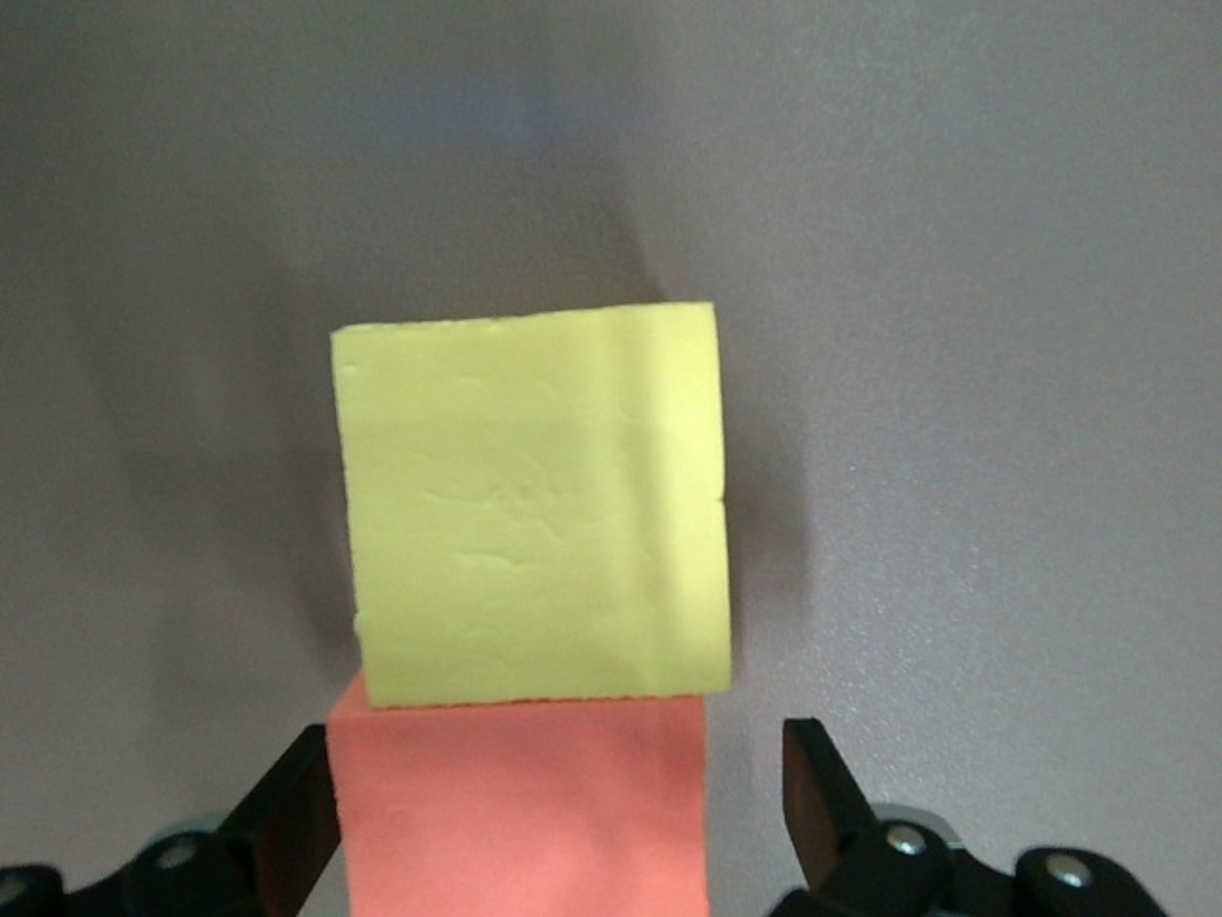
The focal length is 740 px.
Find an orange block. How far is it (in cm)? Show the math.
Pixel: (520, 805)
Opposite edges: (337, 795), (703, 795)
Apparent size = 703 − 337 = 366 px
Actual size ≈ 6.4 cm
Distance from the camera = focal length × actual size / apparent size = 740 × 6.4 / 366 = 12.9 cm
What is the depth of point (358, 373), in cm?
11.9
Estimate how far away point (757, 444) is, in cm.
17.0
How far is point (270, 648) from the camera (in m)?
0.183
